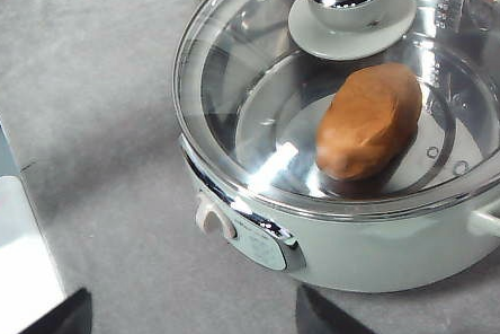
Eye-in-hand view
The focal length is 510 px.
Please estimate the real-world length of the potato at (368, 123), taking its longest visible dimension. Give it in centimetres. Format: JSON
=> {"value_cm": 8.9}
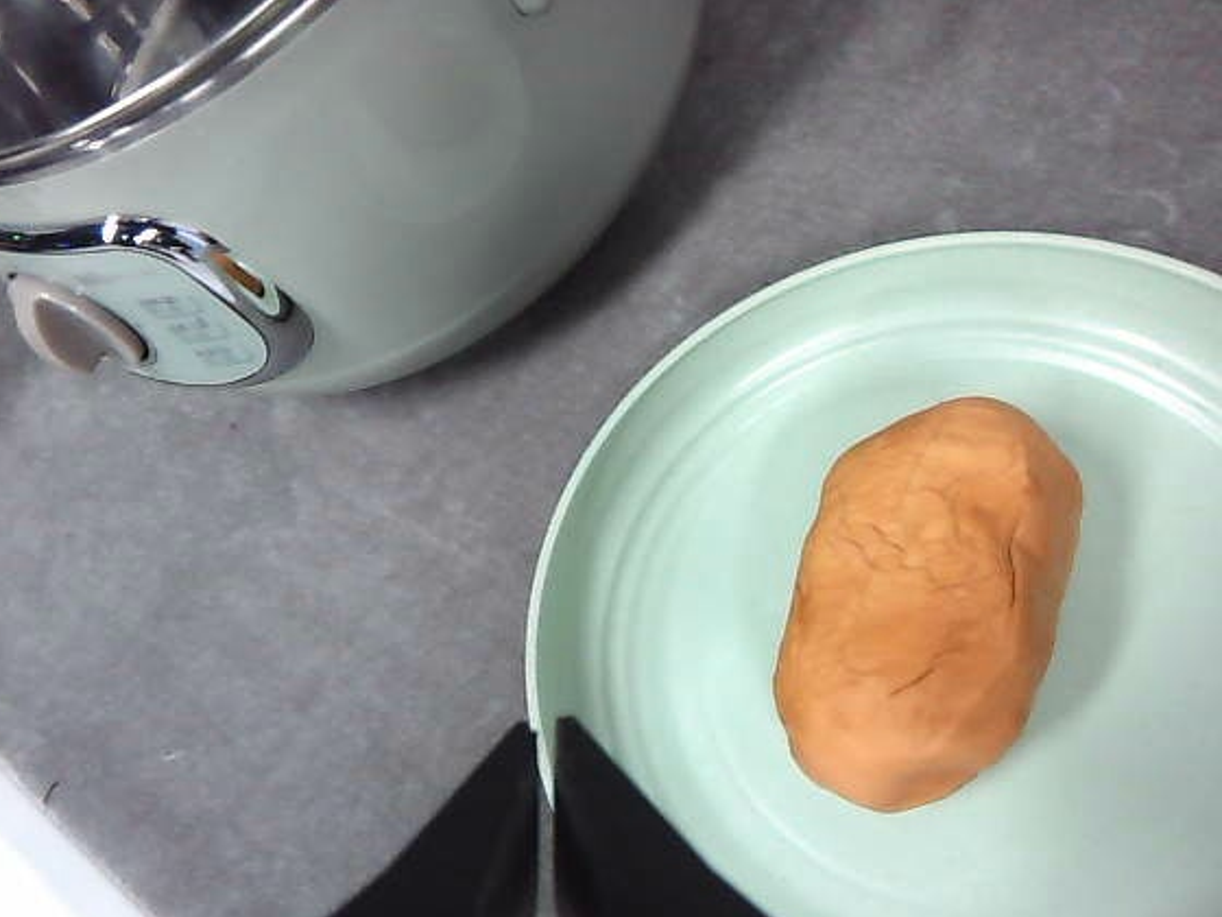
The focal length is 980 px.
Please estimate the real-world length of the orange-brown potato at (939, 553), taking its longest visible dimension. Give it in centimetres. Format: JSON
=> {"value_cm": 8.8}
